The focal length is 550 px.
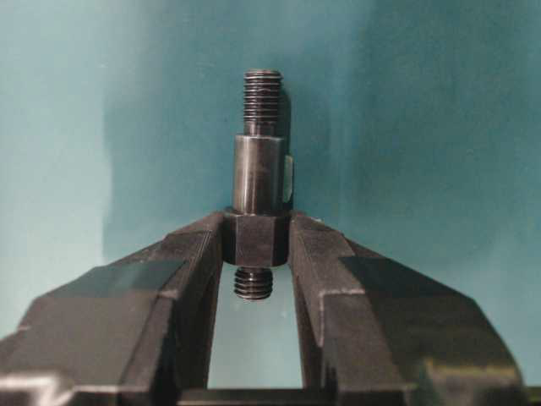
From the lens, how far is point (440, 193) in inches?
6.73

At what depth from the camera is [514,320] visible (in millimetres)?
183

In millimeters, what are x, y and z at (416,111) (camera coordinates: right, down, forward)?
(45, -30, 164)

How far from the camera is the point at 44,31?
0.508 ft

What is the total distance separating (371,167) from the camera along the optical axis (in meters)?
0.168

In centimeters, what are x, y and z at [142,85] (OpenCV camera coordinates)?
(-3.6, -3.7, 16.0)

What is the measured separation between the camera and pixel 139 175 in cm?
16.7

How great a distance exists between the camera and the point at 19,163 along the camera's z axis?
16.5 cm

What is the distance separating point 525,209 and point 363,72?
0.068 meters

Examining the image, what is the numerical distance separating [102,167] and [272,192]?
5.3 cm

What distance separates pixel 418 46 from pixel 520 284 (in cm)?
8.4

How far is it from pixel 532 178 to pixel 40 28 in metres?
0.153

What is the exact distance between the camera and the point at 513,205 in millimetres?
173

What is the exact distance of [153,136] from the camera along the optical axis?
0.164m

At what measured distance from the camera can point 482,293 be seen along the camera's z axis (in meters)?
0.180

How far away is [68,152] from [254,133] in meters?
0.057

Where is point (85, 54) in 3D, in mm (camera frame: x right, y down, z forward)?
(-52, -45, 157)

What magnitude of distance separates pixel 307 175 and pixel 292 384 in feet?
0.235
